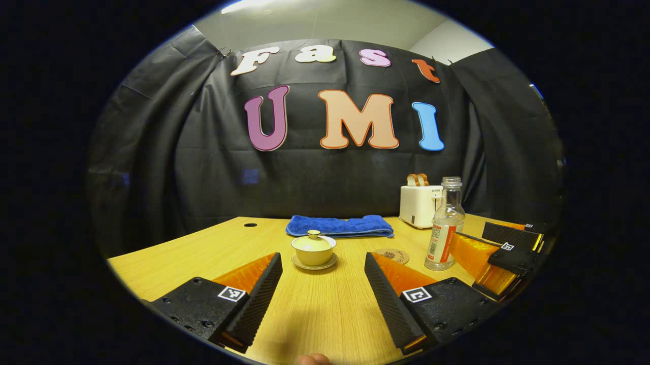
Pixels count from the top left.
Which is farther away in this picture, the folded blue towel at (x=339, y=226) or point (x=444, y=90)?
Answer:
Point (x=444, y=90) lies farther out.
how far away is point (x=439, y=136) from the camera in this shot
Answer:
Somewhere near 61.6 cm.
What is the true 3D distance from point (x=401, y=129) to point (x=440, y=92)?
Answer:
I'd say 47.0 cm.
need distance point (x=312, y=165) to the folded blue towel at (x=339, y=226)
Answer:
It comes to 31.3 cm.
Would you say point (x=312, y=165) is behind point (x=281, y=285), depth-wise, from the camera's view?
Answer:
Yes.
Depth to point (x=440, y=92), please.
Answer:
It's 60.5 cm away.
What's the depth to point (x=401, y=129)?
Answer:
It's roughly 62.0 cm from the lens.
Camera-to-point (x=242, y=180) range?
Answer:
Estimated at 66.8 cm.
